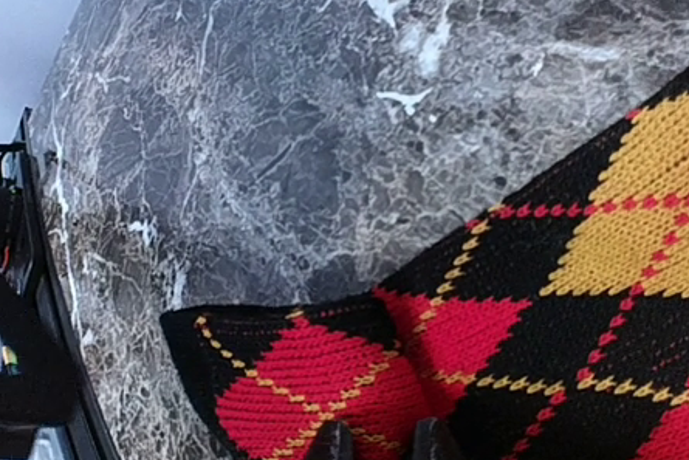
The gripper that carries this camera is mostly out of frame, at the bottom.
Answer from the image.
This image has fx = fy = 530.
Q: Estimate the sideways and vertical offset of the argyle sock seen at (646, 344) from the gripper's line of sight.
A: 4.2 cm right and 3.0 cm up
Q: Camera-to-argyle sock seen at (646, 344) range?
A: About 7.5 cm
